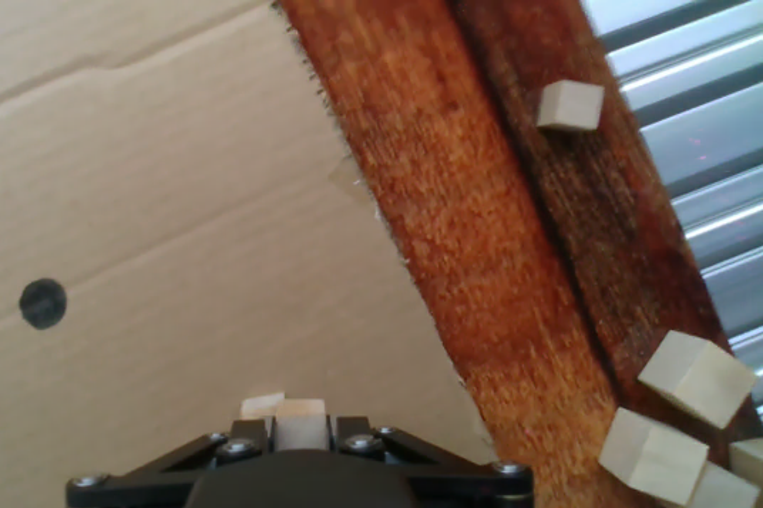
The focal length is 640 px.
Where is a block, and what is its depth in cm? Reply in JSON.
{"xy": [698, 376], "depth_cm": 29.2}
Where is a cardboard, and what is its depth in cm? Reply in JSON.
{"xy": [100, 150], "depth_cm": 29.2}
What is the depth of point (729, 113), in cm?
32.0
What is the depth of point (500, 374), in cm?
31.7
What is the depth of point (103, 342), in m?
0.296
